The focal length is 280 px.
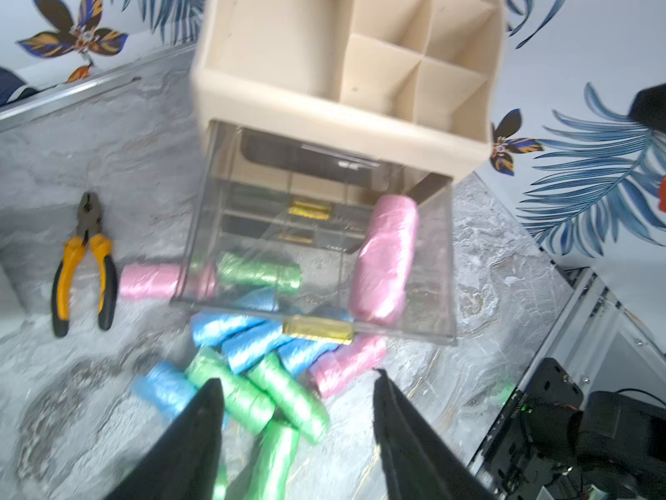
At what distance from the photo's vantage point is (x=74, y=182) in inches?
12.90

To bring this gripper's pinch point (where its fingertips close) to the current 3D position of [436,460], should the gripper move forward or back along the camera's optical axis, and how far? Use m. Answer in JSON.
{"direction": "back", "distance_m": 0.028}

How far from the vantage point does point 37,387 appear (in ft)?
0.876

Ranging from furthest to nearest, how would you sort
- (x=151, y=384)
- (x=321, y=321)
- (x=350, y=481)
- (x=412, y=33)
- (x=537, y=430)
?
1. (x=537, y=430)
2. (x=350, y=481)
3. (x=151, y=384)
4. (x=412, y=33)
5. (x=321, y=321)

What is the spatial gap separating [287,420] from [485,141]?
0.323m

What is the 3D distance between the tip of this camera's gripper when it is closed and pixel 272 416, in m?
0.262

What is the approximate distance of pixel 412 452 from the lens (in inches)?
2.99

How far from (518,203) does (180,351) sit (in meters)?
0.664

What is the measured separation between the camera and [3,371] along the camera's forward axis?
0.855 ft

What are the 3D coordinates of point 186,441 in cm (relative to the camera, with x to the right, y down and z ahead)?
(-3.6, 4.4, 6.6)

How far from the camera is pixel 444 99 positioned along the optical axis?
218 mm

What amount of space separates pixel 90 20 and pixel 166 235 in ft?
1.036

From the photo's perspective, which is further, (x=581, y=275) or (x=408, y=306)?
(x=581, y=275)

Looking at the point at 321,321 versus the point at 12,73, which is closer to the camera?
the point at 321,321

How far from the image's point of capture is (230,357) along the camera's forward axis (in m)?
0.307

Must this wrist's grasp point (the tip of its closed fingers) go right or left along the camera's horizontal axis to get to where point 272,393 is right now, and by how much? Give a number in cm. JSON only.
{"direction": "left", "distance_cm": 6.0}

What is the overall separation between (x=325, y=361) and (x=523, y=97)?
0.526 metres

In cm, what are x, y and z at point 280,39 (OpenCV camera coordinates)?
(-4.1, -15.1, 20.4)

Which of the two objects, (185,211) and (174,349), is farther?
(185,211)

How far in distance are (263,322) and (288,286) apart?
0.173 feet

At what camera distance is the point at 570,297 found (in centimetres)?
55.2

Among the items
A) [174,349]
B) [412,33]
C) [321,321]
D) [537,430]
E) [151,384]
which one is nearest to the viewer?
[321,321]

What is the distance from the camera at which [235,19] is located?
0.196 metres

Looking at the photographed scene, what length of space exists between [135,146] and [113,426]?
332mm

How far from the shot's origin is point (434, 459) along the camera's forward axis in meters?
0.069

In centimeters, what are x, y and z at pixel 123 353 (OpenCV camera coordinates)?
(-24.4, 11.2, 30.2)

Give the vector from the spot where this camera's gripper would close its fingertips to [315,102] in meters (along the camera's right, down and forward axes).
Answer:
(0.000, -0.132, 0.073)
